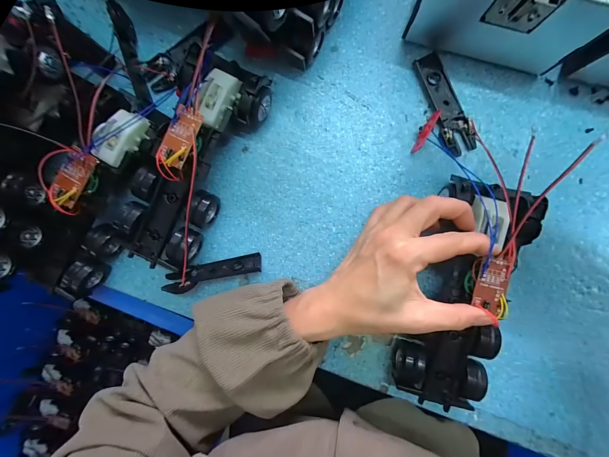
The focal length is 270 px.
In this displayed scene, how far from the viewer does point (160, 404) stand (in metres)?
0.21

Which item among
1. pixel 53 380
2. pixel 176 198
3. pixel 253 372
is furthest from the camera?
pixel 53 380

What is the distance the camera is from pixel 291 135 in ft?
0.85

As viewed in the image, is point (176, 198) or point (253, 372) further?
point (176, 198)

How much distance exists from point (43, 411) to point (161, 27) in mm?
763

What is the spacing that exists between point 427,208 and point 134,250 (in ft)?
0.81

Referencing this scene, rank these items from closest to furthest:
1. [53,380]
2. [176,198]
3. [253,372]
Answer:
1. [253,372]
2. [176,198]
3. [53,380]

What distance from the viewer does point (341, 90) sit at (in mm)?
256

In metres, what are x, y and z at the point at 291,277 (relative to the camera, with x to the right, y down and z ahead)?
(-0.013, 0.048, 0.267)

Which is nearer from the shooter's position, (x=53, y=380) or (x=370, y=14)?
(x=370, y=14)

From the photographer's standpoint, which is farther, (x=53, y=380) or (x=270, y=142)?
(x=53, y=380)

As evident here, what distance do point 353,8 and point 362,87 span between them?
2.84 inches

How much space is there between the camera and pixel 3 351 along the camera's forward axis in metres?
0.50

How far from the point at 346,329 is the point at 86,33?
361 millimetres

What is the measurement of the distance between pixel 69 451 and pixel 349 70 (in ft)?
1.24

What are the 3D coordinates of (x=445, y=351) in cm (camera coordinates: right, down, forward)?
(12.1, 10.5, 23.3)

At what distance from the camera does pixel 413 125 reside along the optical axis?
25.3cm

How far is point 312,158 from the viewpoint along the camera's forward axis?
0.855ft

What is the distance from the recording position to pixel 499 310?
202 mm

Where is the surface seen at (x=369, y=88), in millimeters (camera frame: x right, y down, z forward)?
(61, -131, 254)

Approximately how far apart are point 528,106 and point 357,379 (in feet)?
0.98

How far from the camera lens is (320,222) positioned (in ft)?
0.86

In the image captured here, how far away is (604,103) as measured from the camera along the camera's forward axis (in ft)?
0.79
